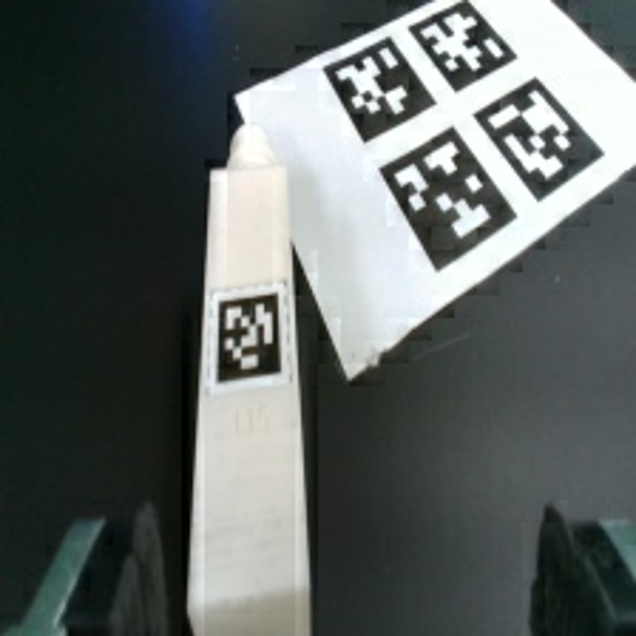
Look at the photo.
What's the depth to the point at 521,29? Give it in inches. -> 11.2
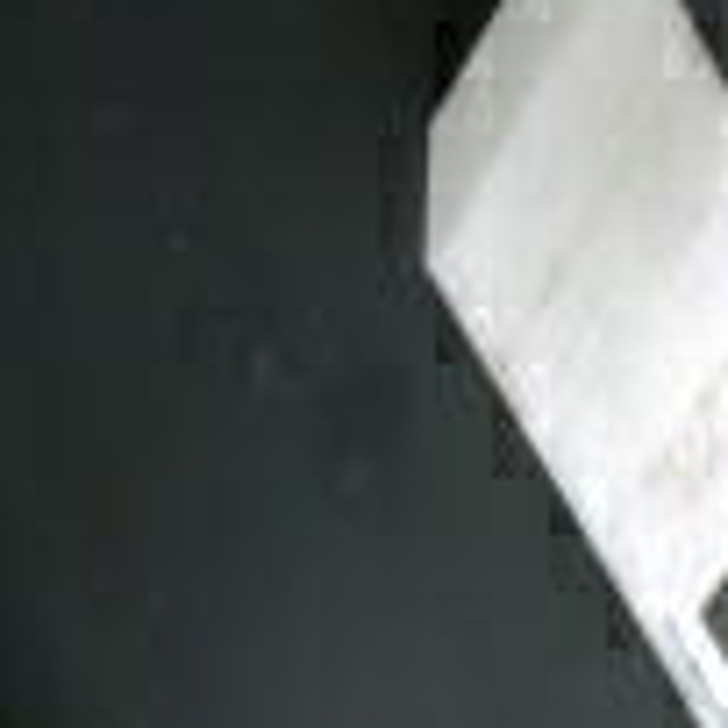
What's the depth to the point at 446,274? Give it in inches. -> 4.8
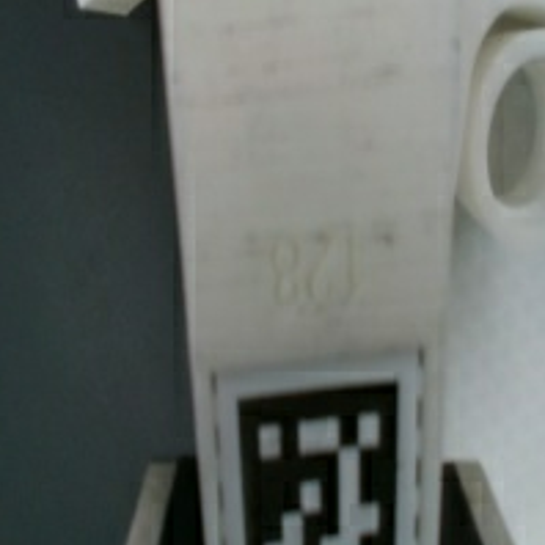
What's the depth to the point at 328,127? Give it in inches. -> 2.4
